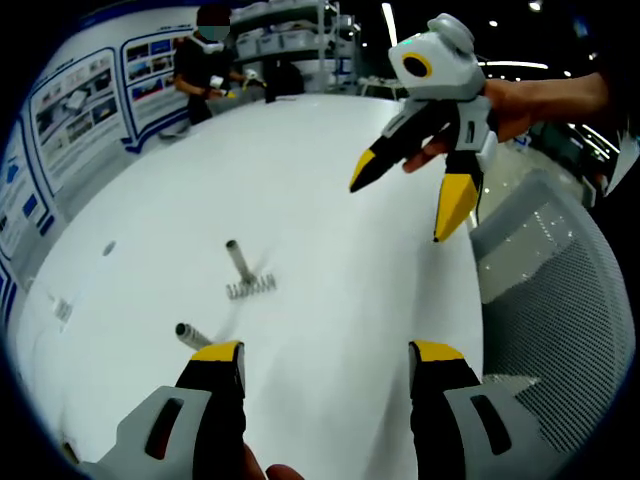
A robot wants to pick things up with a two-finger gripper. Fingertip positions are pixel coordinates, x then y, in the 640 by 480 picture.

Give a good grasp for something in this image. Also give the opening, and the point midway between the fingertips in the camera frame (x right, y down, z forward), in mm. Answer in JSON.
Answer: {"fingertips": [[217, 264], [266, 265]], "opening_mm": 54, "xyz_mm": [-82, 20, 200]}

